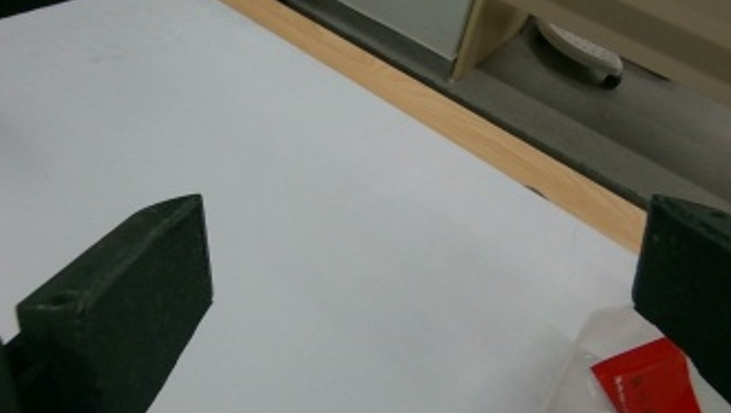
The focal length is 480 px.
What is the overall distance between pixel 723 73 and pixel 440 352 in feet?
4.127

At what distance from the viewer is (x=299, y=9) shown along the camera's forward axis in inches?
71.53

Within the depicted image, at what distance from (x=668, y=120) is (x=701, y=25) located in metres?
0.626

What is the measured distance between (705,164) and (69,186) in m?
1.784

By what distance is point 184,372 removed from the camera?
0.303 meters

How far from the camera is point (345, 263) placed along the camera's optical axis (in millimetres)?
371

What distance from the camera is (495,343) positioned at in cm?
34.5

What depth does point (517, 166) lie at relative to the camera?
0.502m

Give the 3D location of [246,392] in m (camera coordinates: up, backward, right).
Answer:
(-0.113, -0.300, -0.072)

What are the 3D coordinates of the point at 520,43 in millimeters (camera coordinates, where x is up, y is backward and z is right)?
(664, -1895, 629)

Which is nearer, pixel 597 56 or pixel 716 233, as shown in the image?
pixel 716 233

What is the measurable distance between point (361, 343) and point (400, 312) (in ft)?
0.124

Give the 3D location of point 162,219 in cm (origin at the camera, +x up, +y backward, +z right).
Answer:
(-0.2, -8.1, -3.4)

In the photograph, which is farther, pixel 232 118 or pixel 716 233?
pixel 232 118

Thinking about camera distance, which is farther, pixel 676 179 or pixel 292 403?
pixel 676 179

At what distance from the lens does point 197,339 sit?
31.7 cm

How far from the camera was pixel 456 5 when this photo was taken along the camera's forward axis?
4.885ft

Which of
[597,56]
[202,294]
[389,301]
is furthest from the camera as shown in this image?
[597,56]

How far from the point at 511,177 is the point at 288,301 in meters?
0.268

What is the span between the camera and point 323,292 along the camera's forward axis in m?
0.352

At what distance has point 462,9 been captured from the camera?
148.3 centimetres

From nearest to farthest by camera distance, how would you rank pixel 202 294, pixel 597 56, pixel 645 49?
1. pixel 202 294
2. pixel 645 49
3. pixel 597 56

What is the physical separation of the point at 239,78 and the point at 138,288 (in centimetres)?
46.8
